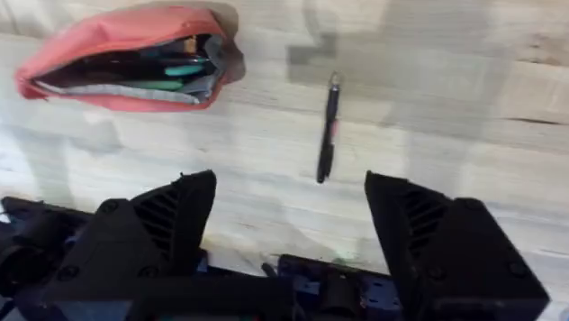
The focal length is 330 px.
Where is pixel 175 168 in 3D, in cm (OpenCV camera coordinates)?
(-15.7, 1.1, 47.5)

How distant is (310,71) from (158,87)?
165mm

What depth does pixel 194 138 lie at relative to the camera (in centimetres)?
44.0

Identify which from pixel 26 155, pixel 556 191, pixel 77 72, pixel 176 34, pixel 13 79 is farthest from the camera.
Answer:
pixel 26 155

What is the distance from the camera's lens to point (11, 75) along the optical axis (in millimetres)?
442

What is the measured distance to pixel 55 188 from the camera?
55.2 cm

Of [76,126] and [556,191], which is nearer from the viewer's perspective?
[556,191]

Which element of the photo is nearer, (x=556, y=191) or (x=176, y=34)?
(x=176, y=34)

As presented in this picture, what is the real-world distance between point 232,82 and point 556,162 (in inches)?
14.69

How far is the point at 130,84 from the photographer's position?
13.33 inches

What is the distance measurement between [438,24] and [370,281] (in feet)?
1.194

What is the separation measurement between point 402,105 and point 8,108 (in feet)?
1.766

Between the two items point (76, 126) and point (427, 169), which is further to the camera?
point (76, 126)

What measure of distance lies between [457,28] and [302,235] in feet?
1.098

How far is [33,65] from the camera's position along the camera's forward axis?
1.059 ft

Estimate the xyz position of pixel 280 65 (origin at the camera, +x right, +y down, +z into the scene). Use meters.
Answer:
(-0.004, -0.105, 0.362)

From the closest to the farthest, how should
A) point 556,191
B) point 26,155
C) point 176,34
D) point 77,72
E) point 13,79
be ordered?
point 176,34, point 77,72, point 556,191, point 13,79, point 26,155

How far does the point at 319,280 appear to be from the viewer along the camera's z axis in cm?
51.6

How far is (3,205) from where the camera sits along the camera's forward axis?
0.594 meters

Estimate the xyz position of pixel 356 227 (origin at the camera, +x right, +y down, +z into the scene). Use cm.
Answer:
(10.3, 9.5, 46.8)

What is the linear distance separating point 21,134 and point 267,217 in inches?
15.41

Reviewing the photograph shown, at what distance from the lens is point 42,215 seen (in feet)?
1.824

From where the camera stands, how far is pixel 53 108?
0.460 meters
